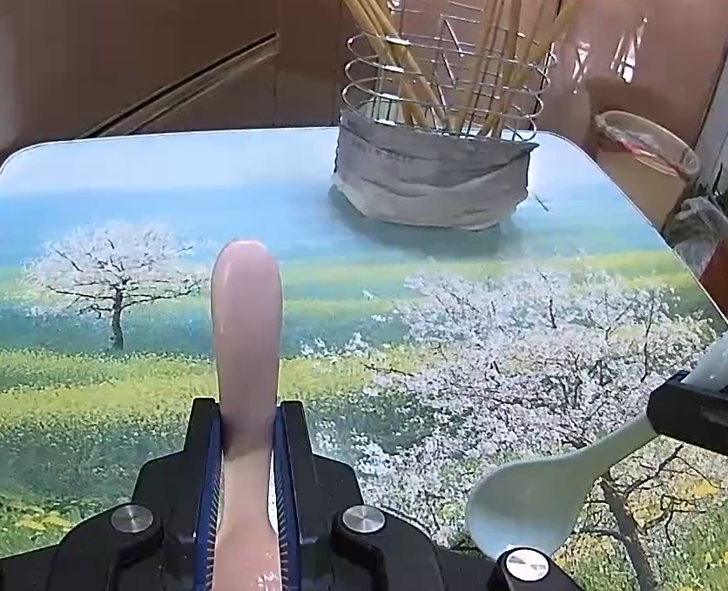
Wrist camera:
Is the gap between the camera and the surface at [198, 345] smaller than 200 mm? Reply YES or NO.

NO

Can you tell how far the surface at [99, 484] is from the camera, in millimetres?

220 mm

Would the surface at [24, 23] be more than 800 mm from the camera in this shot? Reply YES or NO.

NO

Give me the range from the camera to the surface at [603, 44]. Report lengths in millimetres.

1119 mm

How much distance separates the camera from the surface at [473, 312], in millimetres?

347 mm

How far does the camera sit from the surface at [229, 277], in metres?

0.104 m

